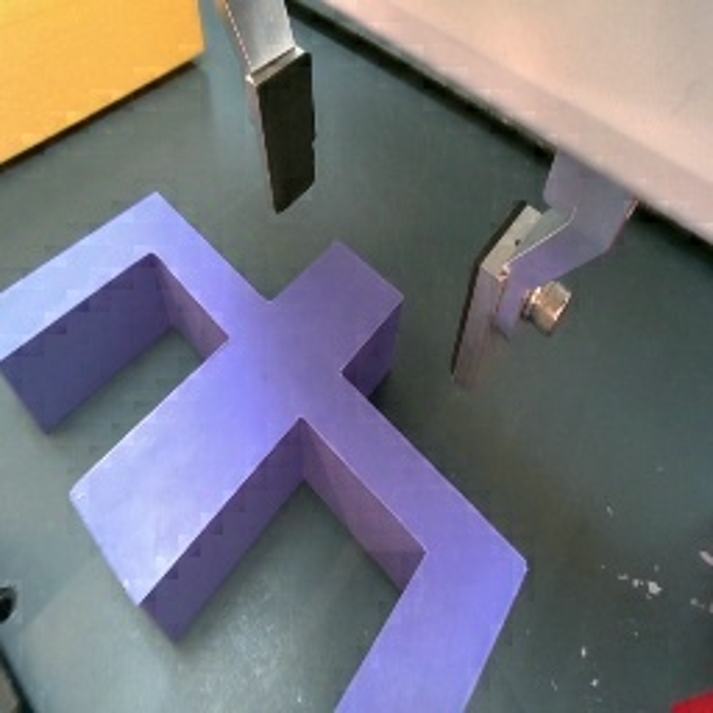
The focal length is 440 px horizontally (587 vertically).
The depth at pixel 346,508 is 131 mm.
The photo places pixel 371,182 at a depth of 224 mm.
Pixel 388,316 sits 142 mm from the camera.
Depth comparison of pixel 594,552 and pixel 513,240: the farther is pixel 594,552.
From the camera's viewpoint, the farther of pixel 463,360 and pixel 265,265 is pixel 265,265.
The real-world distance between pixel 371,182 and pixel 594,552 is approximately 158 mm.
